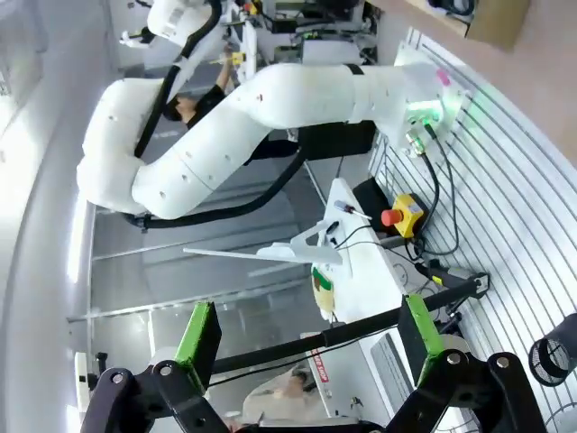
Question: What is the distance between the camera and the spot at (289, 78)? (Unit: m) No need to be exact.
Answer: 0.5

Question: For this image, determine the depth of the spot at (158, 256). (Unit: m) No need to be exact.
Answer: 3.3

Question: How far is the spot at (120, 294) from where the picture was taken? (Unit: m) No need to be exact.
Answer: 3.0

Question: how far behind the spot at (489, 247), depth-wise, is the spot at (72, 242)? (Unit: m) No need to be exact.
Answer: 2.2

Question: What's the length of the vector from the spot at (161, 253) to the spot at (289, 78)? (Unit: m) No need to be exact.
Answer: 3.2

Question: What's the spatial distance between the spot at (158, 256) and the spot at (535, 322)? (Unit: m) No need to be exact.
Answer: 3.4

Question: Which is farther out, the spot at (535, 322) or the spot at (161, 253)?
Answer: spot at (161, 253)

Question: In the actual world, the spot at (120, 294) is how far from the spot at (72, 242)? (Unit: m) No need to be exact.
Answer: 0.7

